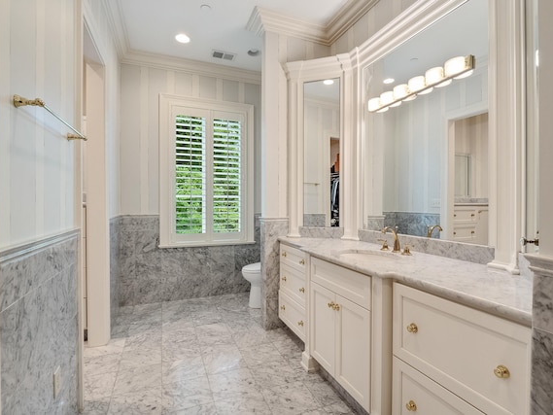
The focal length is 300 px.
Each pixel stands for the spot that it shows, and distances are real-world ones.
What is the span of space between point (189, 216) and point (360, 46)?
2531mm

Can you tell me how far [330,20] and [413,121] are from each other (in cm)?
142

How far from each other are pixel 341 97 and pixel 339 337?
6.51 ft

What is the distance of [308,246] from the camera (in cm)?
223

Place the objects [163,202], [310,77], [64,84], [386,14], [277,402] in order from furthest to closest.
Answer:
1. [163,202]
2. [310,77]
3. [386,14]
4. [277,402]
5. [64,84]

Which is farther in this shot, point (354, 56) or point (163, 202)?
point (163, 202)

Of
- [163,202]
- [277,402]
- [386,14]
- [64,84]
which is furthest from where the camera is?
[163,202]

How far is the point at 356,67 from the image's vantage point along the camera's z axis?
2.55 metres

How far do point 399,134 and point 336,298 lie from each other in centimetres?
131

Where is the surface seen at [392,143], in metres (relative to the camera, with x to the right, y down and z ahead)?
(0.89, -0.49, 2.26)

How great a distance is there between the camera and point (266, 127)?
274 centimetres

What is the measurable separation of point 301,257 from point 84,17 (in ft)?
6.70

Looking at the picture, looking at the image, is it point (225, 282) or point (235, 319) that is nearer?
point (235, 319)

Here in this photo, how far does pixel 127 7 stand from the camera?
2.63m

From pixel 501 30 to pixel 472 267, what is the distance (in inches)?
46.3

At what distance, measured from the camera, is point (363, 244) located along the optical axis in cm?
237

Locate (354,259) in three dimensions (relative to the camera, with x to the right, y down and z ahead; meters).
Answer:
(0.45, 0.30, 1.69)

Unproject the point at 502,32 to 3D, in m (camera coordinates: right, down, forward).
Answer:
(1.11, -0.86, 1.42)

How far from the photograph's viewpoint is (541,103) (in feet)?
2.34

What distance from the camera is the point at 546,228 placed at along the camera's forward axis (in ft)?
2.31

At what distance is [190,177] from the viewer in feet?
11.7

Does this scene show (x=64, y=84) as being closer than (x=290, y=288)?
Yes

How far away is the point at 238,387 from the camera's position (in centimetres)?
189
